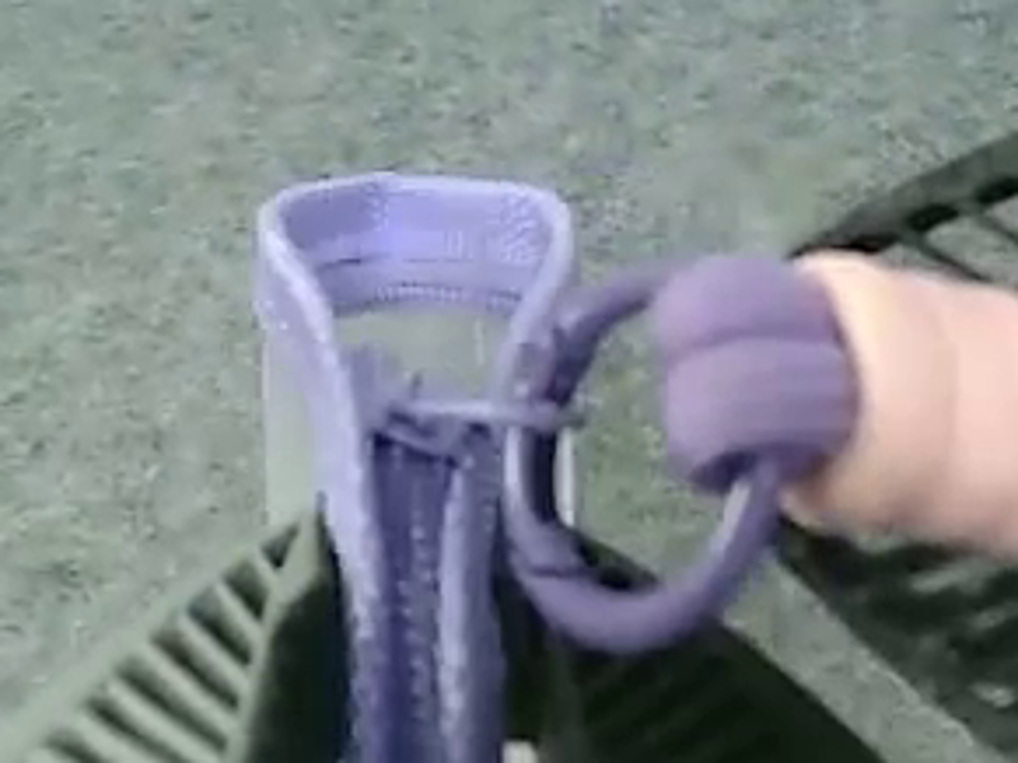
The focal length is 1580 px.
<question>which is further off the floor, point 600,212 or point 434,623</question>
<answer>point 434,623</answer>
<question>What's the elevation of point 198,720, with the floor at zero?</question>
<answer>about 22.5 cm</answer>
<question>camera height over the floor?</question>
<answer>about 32.3 cm</answer>
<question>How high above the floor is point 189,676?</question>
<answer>about 22.3 cm</answer>
